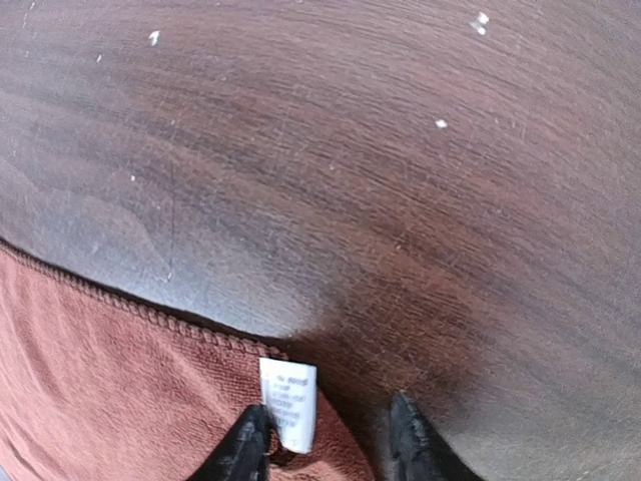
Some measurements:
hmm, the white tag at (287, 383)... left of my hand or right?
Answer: left
